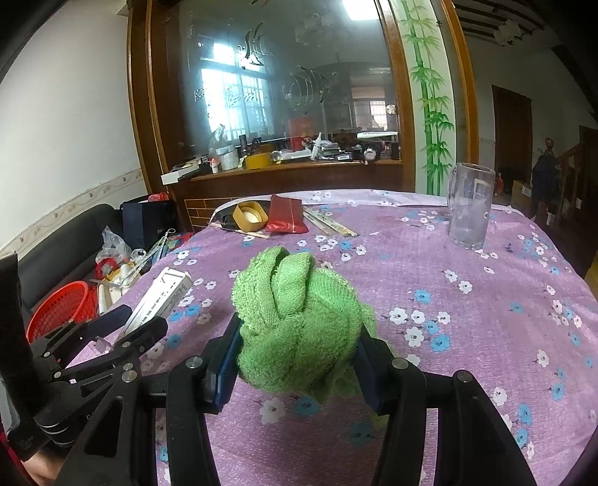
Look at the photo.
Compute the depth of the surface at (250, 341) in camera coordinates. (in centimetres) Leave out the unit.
9.0
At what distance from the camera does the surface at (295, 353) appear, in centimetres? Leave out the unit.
8.4
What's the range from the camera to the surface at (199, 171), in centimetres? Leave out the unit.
102.0
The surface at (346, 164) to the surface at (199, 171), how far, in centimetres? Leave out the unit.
72.5
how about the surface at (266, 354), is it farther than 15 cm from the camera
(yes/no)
No
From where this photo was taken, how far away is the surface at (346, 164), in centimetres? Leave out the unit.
72.1
